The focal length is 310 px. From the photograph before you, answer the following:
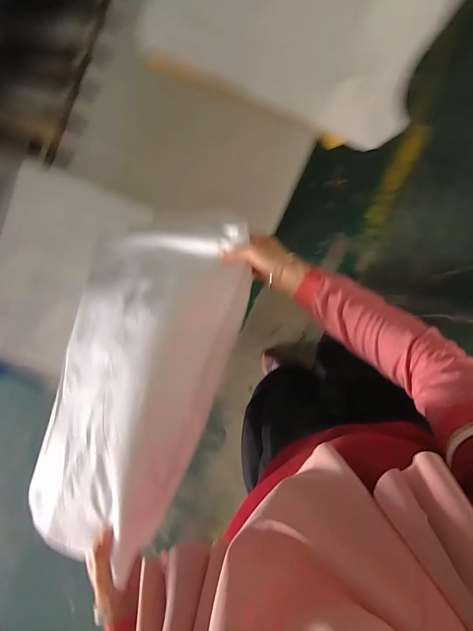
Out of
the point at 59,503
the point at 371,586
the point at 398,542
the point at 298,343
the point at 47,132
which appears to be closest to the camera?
the point at 371,586

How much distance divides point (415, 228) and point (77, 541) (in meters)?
1.451

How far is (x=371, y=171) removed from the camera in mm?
1298

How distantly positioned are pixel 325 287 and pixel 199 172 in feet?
1.878

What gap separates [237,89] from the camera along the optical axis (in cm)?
74.1

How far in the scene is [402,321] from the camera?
371mm

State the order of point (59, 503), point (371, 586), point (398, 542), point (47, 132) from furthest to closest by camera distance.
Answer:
point (47, 132) → point (59, 503) → point (398, 542) → point (371, 586)

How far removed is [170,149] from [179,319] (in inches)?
20.59

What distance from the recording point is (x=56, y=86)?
79.0cm

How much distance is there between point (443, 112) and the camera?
1207 millimetres

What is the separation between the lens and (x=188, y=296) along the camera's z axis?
467 millimetres

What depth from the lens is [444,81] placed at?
119.5 cm

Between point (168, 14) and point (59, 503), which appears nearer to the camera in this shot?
point (59, 503)

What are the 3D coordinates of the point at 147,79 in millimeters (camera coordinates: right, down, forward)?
(-192, -509, 679)

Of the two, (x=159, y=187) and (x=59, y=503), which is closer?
(x=59, y=503)

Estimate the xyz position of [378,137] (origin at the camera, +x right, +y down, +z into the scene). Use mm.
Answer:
(320, -401, 708)

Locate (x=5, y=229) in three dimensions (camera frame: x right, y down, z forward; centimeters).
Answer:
(-52.9, -19.6, 71.9)

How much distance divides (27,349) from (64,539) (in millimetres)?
494

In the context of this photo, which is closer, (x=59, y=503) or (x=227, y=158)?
(x=59, y=503)

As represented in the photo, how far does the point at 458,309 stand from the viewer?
1.259 m

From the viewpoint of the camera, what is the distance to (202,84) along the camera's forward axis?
724mm

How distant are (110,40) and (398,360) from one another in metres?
0.894

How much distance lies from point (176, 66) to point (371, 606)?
891mm
